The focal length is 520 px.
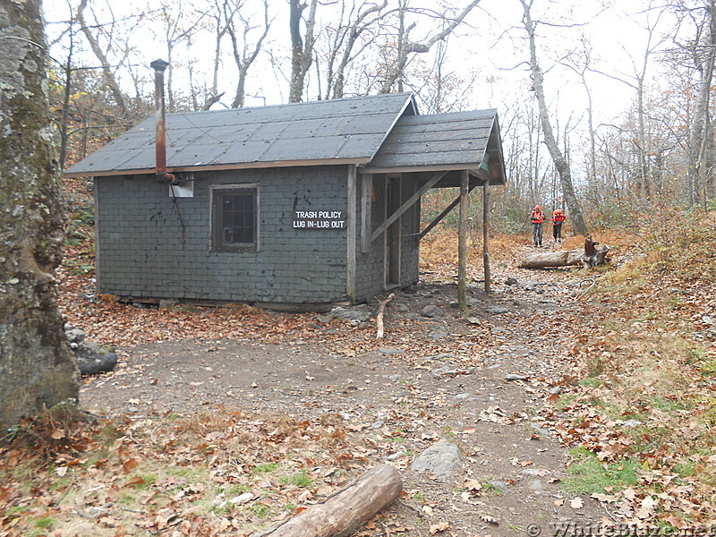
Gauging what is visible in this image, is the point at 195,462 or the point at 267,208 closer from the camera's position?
the point at 195,462

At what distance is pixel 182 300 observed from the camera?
12398 millimetres

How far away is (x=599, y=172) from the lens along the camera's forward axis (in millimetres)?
44312

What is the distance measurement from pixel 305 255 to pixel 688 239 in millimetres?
8080

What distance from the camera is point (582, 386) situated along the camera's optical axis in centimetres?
620

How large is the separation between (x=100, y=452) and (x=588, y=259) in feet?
47.8

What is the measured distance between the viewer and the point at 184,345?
29.9ft

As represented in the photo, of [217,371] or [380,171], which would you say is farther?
[380,171]

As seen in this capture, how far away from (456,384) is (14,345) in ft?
16.2

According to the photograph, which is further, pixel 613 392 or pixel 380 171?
pixel 380 171

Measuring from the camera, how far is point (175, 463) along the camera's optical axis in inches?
170

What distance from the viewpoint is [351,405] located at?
6.15m

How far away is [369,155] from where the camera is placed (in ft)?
33.5

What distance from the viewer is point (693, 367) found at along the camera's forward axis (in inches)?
227

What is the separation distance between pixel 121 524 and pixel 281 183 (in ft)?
28.6

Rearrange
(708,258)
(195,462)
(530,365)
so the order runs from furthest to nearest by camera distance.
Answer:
1. (708,258)
2. (530,365)
3. (195,462)

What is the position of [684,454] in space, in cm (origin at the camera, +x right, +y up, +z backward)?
(258, -147, -412)

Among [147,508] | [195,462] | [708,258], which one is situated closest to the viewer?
[147,508]

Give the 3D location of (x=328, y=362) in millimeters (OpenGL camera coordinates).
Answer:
(-466, -1467, -8102)

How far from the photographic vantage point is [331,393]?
6.65m

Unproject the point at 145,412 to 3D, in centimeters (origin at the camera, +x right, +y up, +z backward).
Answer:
(-237, -160, -581)

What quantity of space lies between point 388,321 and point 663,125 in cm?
3273

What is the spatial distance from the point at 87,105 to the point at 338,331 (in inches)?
781
